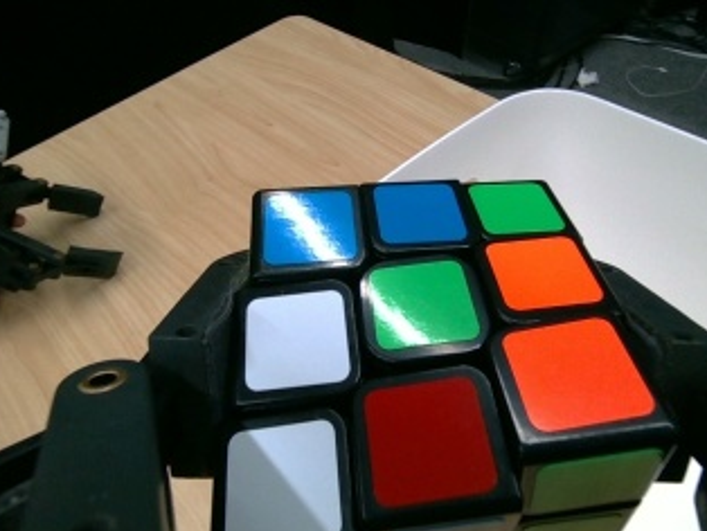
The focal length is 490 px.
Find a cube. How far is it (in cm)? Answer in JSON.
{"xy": [424, 338], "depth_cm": 7.6}
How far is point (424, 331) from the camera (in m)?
0.077
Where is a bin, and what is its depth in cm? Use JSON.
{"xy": [672, 192], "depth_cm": 24.1}
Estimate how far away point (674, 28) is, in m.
1.711
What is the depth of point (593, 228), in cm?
28.7
